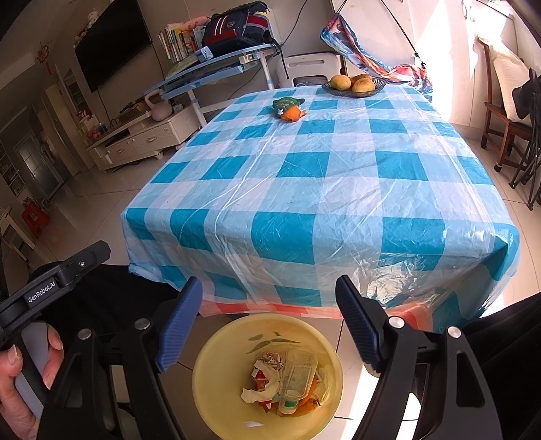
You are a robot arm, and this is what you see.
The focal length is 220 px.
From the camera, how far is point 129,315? 28.9 cm.
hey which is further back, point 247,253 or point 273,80 Point 273,80.
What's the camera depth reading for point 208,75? 92.1 cm.
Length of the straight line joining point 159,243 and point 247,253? 14.8 cm.
